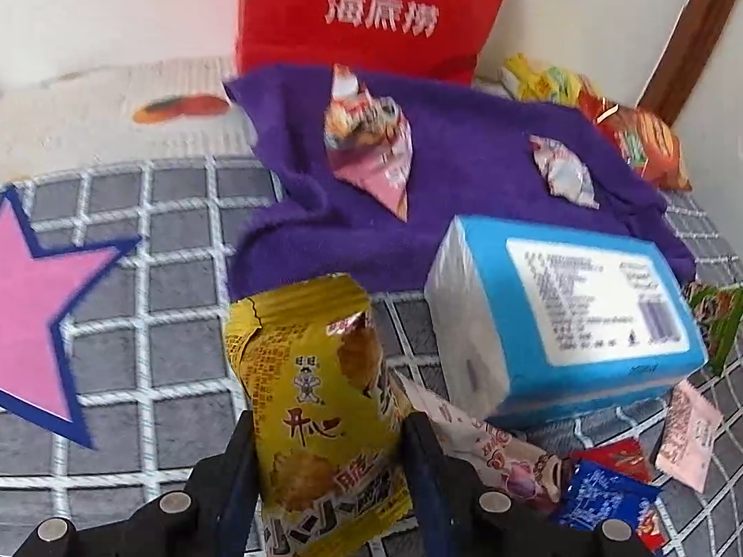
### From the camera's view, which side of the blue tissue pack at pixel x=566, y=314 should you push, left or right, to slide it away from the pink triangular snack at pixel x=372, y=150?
left

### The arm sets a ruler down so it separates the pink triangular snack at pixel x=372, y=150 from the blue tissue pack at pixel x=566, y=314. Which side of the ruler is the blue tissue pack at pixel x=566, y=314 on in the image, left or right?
right

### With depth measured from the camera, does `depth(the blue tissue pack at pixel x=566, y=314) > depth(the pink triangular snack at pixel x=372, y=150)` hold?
no

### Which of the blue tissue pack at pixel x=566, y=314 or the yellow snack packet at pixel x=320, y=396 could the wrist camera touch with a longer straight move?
the blue tissue pack

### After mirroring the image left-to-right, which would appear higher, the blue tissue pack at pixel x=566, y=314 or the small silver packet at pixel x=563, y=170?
the small silver packet

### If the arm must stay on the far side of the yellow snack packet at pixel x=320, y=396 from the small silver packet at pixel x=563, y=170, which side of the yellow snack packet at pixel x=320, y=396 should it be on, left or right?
left

